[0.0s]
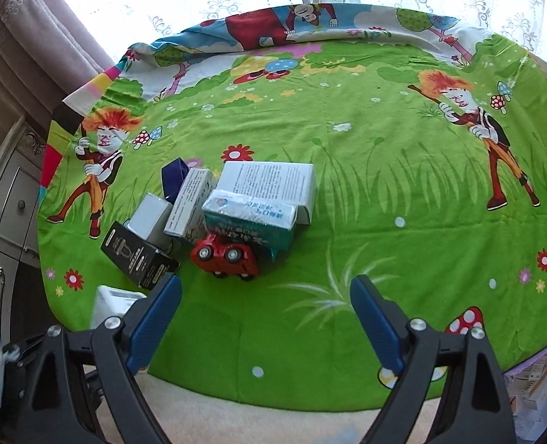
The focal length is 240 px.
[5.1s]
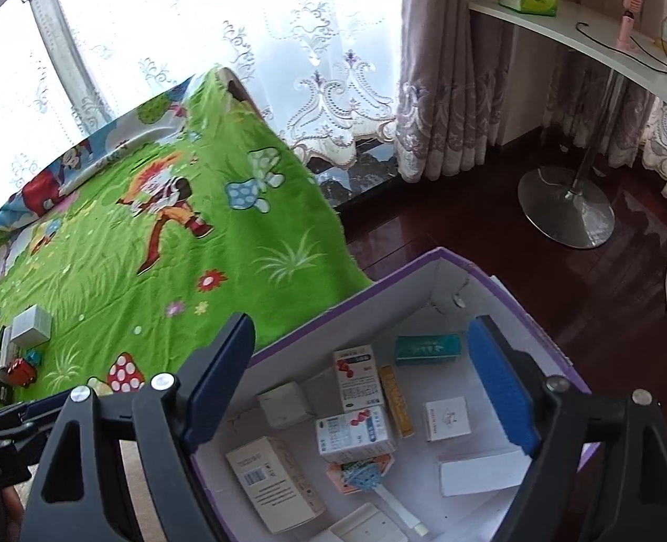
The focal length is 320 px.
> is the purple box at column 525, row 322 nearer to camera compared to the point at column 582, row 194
yep
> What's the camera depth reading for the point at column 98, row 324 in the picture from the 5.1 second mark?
32.4 cm
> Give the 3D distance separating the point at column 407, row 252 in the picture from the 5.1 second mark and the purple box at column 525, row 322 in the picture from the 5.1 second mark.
79.6 cm
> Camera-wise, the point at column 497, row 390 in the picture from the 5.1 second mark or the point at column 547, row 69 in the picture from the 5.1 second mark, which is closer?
the point at column 497, row 390 in the picture from the 5.1 second mark
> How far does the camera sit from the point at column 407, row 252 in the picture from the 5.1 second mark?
102.5 cm
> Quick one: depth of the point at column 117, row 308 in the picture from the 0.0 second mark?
13.0 cm
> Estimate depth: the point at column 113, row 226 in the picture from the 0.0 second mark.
21.1 cm
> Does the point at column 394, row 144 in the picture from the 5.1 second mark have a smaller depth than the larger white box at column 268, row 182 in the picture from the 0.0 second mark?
nope
